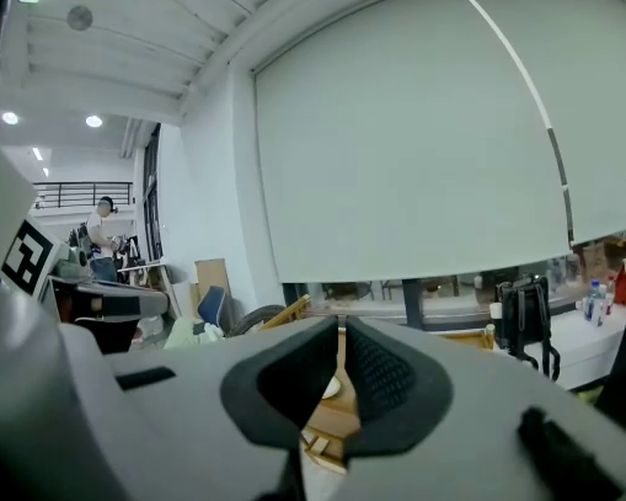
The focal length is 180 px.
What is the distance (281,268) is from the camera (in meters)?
1.370

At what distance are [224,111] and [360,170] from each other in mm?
1250

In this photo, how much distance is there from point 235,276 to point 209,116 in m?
1.441

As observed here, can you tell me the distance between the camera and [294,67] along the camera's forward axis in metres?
0.999

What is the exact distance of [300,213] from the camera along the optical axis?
1.172 meters

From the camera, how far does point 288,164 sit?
116.4 cm

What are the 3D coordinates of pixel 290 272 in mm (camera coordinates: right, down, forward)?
(-156, 156, 1319)

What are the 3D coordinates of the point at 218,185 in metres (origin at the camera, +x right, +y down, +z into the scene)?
(-0.753, -0.487, 1.344)

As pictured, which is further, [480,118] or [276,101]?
[276,101]

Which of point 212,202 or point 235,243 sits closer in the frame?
point 235,243

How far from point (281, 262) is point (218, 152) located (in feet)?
3.314

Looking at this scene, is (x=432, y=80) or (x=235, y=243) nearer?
(x=432, y=80)

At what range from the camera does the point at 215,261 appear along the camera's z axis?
152.4cm

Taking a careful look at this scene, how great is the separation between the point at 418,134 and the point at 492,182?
415 millimetres

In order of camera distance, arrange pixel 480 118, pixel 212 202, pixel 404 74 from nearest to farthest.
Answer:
pixel 480 118, pixel 404 74, pixel 212 202

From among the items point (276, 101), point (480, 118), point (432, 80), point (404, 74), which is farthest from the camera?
point (276, 101)

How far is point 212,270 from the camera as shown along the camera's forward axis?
1.589m

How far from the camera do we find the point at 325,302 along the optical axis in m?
1.707

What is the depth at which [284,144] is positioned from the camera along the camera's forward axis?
1155mm

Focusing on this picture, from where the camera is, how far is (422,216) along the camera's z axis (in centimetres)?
76.4

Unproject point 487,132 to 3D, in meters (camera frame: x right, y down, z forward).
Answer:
(0.767, -0.512, 0.500)

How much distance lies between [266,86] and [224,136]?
54.1cm

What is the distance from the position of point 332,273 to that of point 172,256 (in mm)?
2444
